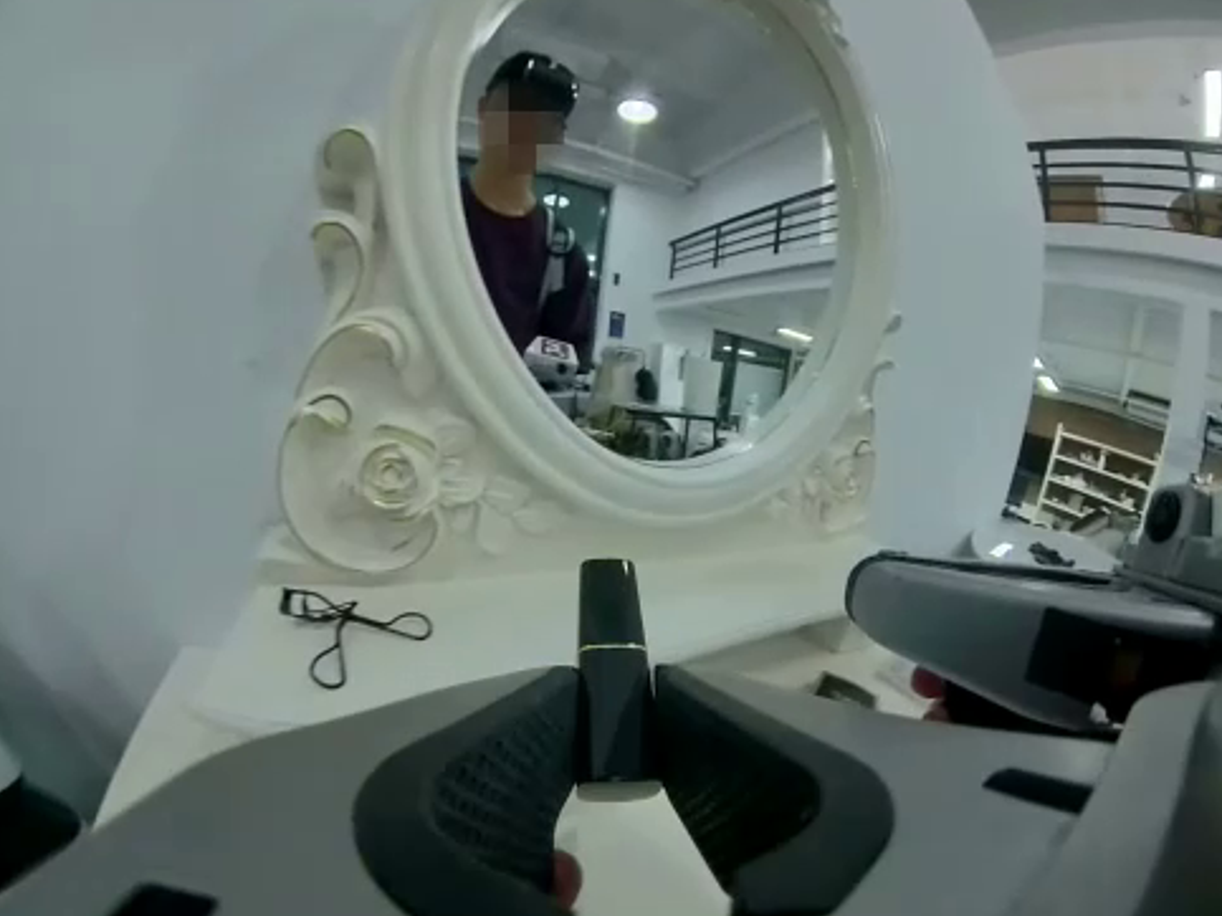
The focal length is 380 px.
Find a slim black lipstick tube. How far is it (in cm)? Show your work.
Location: (608, 654)
Edge pixels: (580, 672), (651, 670)
Apparent span = sqrt((651 - 580)**2 + (672 - 670)**2) = 71 px
Physical span ~ 2.0 cm
Distance = focal length * physical span / apparent span = 380 * 2.0 / 71 = 10.7 cm
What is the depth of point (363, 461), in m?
0.230
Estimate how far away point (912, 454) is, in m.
0.560
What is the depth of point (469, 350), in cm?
24.1
